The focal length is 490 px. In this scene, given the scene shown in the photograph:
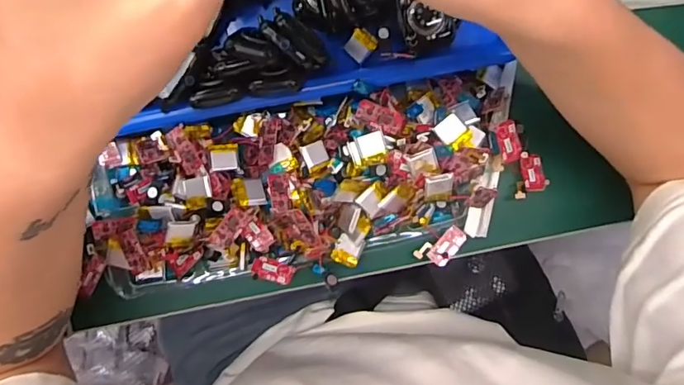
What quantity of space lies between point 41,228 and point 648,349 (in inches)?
12.32

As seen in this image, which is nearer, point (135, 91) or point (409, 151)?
point (135, 91)

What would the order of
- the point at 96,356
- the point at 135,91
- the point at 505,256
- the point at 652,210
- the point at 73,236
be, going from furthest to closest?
the point at 96,356 > the point at 505,256 > the point at 652,210 > the point at 73,236 > the point at 135,91

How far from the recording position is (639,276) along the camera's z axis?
29.6 centimetres

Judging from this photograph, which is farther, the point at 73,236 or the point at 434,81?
the point at 434,81

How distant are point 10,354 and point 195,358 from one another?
0.907 feet

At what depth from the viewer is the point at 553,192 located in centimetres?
35.8

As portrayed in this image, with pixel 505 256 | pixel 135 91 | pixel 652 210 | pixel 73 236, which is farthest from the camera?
pixel 505 256

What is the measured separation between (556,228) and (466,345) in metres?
0.11

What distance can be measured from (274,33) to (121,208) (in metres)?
0.16

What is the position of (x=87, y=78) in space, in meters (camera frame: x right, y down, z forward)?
(-0.073, -0.033, 0.142)

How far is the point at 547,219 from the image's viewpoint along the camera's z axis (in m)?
0.36

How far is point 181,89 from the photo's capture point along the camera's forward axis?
11.77 inches

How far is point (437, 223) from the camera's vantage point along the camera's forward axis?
13.99 inches

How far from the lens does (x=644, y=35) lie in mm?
238

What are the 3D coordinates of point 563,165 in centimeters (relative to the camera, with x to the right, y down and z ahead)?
(16.1, -1.9, 35.8)

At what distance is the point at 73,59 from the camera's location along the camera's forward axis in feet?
0.45

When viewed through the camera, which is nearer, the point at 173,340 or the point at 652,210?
the point at 652,210

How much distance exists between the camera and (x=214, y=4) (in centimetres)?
14.9

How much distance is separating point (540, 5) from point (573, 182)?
194mm

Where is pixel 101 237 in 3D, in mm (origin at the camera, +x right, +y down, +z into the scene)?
(-161, 30, 330)

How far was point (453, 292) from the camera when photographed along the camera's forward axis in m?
0.48

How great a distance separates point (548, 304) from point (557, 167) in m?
0.19
